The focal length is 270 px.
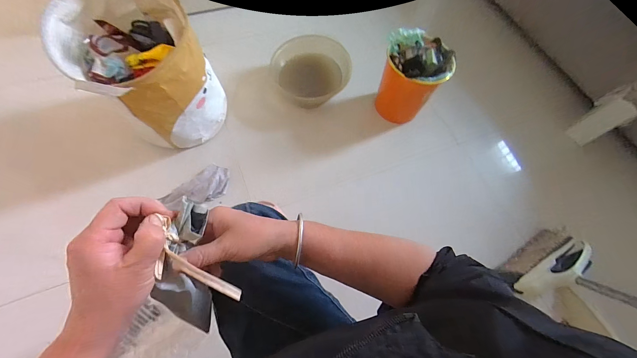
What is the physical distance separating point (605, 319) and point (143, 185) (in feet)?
4.529

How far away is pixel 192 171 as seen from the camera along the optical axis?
940 millimetres

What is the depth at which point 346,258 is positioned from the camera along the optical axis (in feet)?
1.003

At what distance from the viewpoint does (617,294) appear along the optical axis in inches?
22.60

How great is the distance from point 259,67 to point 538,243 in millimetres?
1145

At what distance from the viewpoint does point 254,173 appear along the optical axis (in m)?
0.910

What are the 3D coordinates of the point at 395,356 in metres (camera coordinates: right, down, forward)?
(0.042, 0.097, 0.147)

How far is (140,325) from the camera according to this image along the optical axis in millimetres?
688

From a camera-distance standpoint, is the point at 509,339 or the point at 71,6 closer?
the point at 509,339

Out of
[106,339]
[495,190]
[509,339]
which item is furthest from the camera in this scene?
[495,190]

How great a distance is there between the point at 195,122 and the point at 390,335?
83.4 centimetres

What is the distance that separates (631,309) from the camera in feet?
1.860

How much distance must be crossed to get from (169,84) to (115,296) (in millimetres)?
571

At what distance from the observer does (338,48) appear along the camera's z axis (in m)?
1.036

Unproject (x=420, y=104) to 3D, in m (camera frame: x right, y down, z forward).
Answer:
(0.365, -0.268, 0.964)

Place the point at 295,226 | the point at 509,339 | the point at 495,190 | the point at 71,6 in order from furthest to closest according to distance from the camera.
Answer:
the point at 495,190, the point at 71,6, the point at 295,226, the point at 509,339

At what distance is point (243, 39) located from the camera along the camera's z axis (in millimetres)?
1060

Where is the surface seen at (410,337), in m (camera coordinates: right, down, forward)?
(0.052, 0.090, 0.153)

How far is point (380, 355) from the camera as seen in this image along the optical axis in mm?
149

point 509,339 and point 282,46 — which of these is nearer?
point 509,339

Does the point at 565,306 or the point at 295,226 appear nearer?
the point at 295,226

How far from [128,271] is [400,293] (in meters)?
0.266

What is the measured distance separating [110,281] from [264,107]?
2.766 ft
